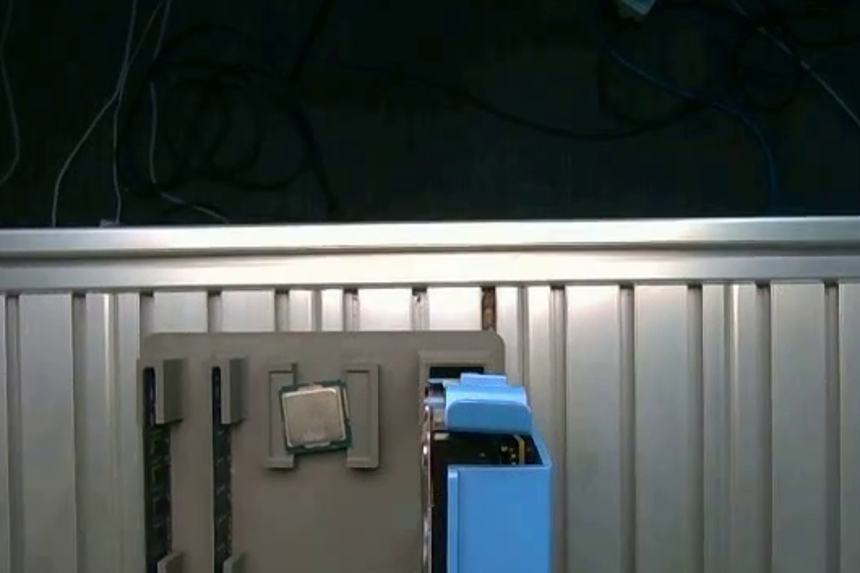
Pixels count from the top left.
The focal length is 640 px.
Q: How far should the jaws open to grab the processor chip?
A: approximately 34 millimeters
